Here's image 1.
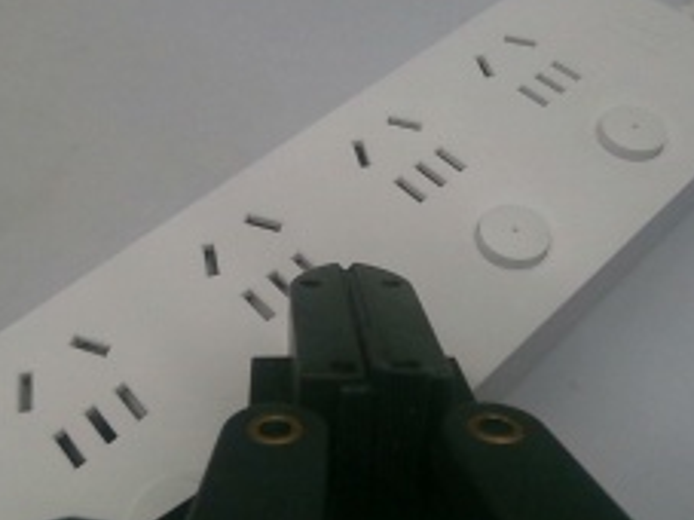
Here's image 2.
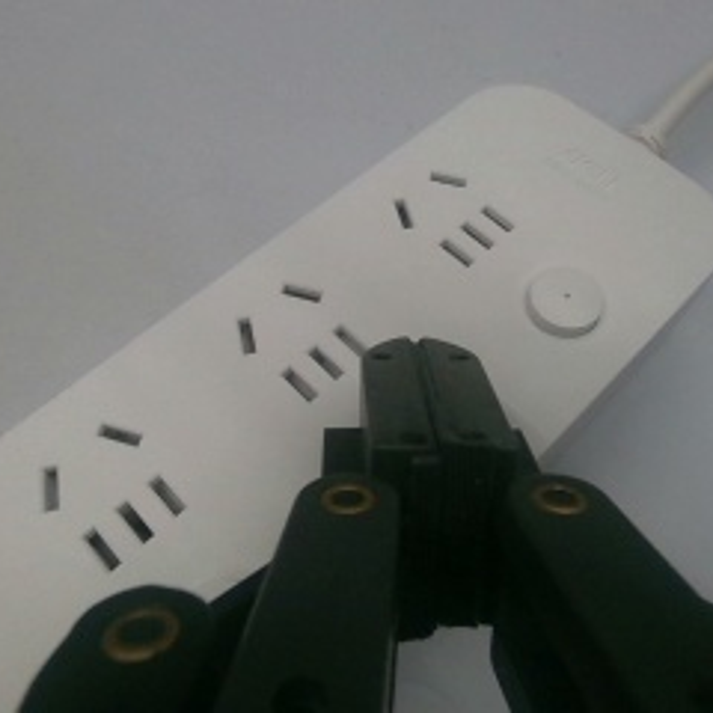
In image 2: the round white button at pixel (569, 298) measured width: 15 mm
